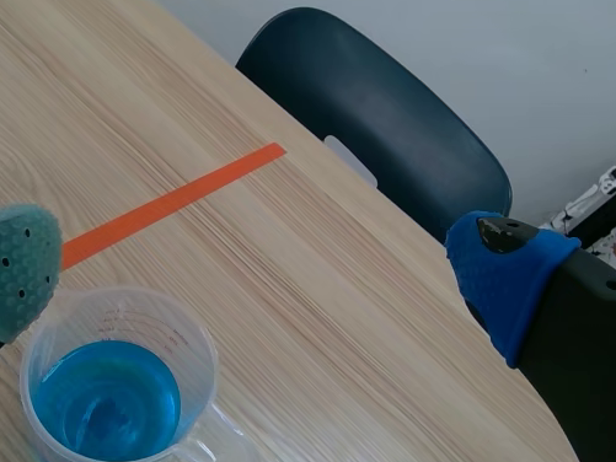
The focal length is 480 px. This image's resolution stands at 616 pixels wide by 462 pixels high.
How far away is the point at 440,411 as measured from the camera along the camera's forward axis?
1.380 ft

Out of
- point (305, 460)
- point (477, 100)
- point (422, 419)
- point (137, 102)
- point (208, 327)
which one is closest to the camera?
point (305, 460)

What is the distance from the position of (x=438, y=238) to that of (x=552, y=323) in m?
0.560

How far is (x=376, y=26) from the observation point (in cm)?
122.4

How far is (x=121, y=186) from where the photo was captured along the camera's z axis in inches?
16.53

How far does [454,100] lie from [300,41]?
2.799 feet

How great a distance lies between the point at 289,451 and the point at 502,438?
0.682ft

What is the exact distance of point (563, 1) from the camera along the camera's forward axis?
1.171m

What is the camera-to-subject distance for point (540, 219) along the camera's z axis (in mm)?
1788

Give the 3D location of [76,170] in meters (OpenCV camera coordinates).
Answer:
(-0.200, -0.053, 0.410)

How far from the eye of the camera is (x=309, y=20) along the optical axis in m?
0.680

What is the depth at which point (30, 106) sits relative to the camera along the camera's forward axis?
1.416 ft

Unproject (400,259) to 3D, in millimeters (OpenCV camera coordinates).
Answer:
(99, 31, 524)

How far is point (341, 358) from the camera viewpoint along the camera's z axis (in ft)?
1.345

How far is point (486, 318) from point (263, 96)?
0.547 metres

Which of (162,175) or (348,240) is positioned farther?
(348,240)

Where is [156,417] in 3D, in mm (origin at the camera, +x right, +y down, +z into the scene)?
(-89, 110, 284)

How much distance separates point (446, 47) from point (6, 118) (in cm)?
114.4

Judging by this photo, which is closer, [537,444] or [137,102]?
[537,444]

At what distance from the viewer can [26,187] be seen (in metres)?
0.377

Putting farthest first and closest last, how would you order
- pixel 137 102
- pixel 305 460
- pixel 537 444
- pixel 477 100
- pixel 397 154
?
pixel 477 100 > pixel 397 154 > pixel 137 102 > pixel 537 444 > pixel 305 460

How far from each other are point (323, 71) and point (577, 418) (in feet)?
2.114
